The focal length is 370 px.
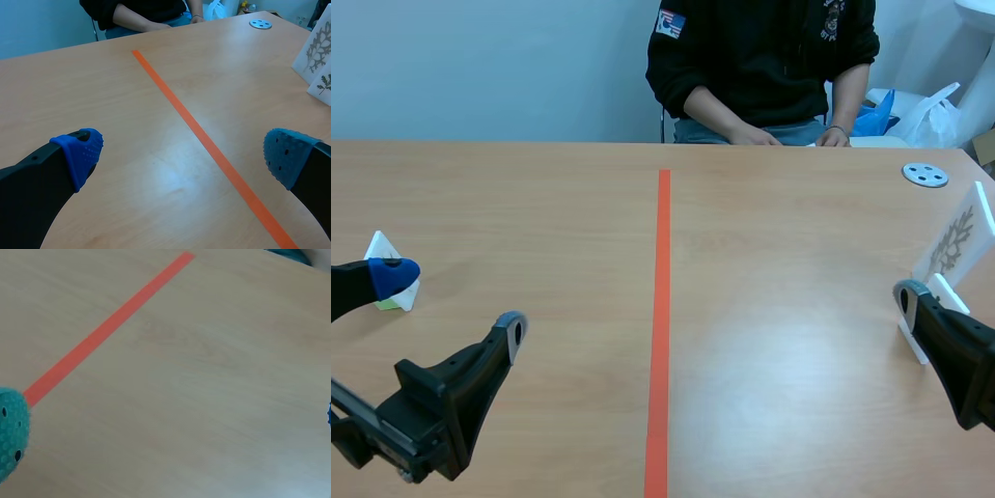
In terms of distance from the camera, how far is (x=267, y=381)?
1.372ft

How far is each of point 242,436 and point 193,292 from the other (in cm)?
24.0

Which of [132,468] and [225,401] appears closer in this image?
[132,468]

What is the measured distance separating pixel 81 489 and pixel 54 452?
0.153ft

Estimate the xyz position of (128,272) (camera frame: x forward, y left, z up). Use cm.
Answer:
(55.0, 5.1, 14.5)

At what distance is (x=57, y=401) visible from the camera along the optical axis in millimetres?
389

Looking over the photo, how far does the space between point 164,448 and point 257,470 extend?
9.2 centimetres

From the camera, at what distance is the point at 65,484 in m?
0.33

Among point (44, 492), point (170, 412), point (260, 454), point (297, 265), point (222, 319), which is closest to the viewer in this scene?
point (44, 492)

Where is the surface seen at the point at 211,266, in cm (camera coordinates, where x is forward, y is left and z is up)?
(57.3, -7.2, 16.4)

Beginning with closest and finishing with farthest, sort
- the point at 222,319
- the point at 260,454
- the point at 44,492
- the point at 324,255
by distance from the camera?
the point at 44,492
the point at 260,454
the point at 222,319
the point at 324,255

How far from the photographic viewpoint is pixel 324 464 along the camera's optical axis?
345mm

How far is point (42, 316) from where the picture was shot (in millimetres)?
477

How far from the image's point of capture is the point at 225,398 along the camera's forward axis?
0.40m

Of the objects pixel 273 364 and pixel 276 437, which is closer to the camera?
pixel 276 437

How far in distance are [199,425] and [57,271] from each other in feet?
1.04

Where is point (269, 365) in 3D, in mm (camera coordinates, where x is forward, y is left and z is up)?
(435, -125, 10)

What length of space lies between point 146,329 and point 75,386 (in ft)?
0.39

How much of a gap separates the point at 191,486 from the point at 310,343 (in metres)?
0.26

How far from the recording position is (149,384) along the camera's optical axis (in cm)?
40.8

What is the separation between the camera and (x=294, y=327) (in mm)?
487

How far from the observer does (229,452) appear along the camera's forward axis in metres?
0.35

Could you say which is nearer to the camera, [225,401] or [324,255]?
[225,401]
